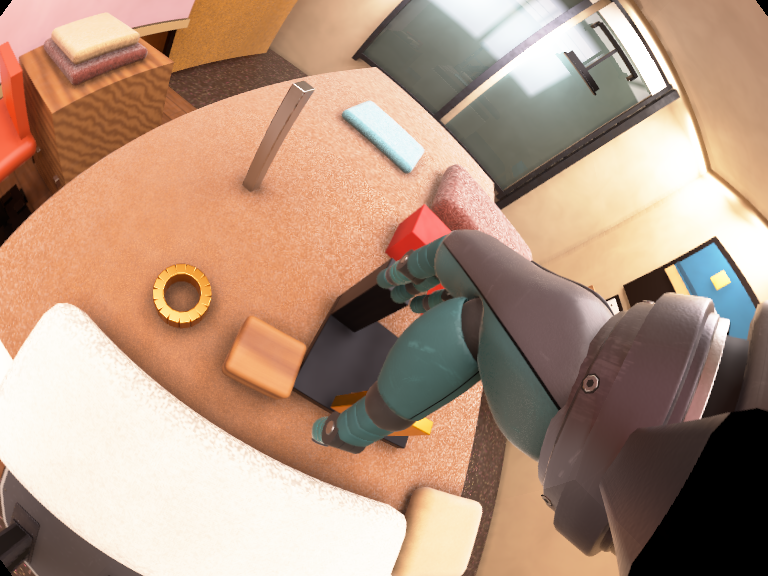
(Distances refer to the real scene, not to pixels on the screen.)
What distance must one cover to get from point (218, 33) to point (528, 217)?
3269mm

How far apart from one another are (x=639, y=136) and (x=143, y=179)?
3243mm

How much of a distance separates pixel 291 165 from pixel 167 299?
37.2 centimetres

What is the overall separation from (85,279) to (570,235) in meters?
3.418

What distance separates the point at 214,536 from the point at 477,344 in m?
0.310

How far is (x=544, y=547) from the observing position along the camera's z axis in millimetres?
1041

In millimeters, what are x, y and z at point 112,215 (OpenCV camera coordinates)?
(-397, -106, 269)

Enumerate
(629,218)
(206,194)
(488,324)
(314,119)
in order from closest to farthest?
1. (488,324)
2. (206,194)
3. (314,119)
4. (629,218)

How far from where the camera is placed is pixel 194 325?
12.36 inches

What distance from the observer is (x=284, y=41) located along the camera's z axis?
6.503ft

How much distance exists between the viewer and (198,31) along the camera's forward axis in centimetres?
103.7

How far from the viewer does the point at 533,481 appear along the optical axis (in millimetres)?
1485

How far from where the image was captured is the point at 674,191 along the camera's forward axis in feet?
5.522

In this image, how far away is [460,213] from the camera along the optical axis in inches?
29.50

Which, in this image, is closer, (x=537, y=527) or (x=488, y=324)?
(x=488, y=324)

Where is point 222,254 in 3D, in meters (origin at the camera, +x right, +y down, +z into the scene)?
(-0.242, -0.050, 0.376)

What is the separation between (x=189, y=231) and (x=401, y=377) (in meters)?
0.413

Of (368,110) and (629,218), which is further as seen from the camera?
(629,218)

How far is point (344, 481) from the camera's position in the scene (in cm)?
35.1

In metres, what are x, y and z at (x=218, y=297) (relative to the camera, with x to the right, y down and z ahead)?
(-0.232, 0.013, 0.350)

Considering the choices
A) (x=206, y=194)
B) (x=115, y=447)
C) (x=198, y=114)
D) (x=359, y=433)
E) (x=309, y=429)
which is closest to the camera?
(x=359, y=433)

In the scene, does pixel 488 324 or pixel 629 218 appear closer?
pixel 488 324

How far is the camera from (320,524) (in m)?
0.236
